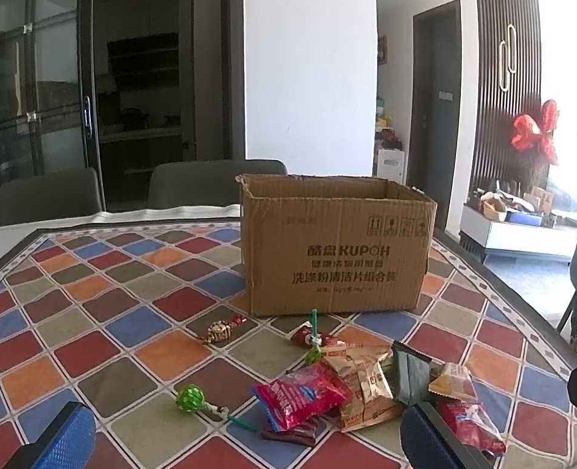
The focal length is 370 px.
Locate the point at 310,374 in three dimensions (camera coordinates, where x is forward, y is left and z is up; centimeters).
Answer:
(30.4, -2.0, -12.0)

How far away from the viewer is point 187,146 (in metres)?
1.863

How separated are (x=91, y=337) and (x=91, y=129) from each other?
1543 mm

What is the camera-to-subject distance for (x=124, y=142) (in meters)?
3.323

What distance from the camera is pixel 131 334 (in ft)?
1.330

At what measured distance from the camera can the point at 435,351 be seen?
401mm

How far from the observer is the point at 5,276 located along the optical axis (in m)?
0.543

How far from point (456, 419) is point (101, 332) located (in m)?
0.409

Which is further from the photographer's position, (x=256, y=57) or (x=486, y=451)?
(x=256, y=57)

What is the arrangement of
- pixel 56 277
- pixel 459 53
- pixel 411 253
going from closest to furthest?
1. pixel 411 253
2. pixel 56 277
3. pixel 459 53

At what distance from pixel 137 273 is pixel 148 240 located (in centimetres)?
15.9

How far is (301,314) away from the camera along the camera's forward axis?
18.24 inches

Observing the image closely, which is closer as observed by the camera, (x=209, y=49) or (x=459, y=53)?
(x=209, y=49)

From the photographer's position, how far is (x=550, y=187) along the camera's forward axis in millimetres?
2544

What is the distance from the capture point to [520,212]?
2.304 metres

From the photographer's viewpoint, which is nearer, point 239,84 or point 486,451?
point 486,451

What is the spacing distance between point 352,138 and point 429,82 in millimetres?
2372

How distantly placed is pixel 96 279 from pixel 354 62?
4.881 feet

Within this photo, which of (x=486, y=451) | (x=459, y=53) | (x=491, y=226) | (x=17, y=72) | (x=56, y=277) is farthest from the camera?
(x=459, y=53)

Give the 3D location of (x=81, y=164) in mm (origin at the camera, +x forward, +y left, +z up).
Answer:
(1661, 1033, 396)

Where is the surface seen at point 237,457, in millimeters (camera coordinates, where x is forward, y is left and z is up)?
(254, 38, -177)

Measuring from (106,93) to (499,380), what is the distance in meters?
3.926

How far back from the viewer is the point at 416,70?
11.110 ft
